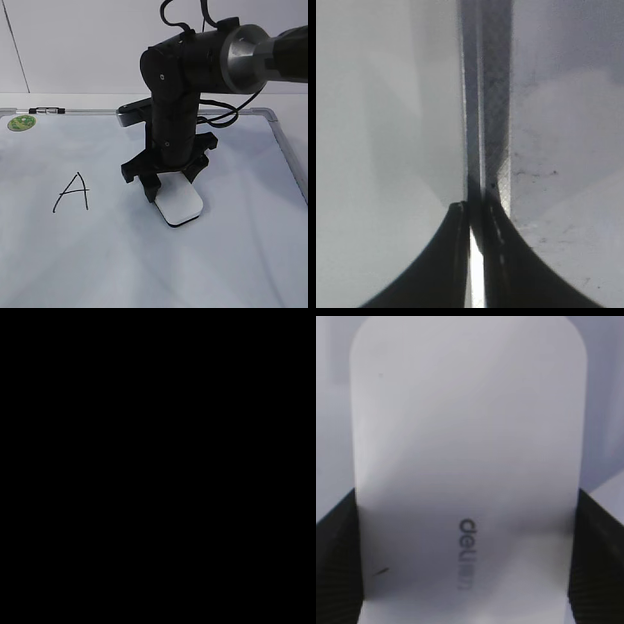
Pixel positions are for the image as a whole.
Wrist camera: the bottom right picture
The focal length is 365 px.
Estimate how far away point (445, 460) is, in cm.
9.8
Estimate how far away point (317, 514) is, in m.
0.13
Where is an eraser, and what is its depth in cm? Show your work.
Pixel: (469, 437)
Edge pixels: (354, 463), (580, 463)
Span in the image = 580 - 354 = 226 px
Physical span ≈ 6.1 cm
Depth = focal length · physical span / span in the image = 365 · 6.1 / 226 = 9.9 cm
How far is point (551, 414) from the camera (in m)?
0.10
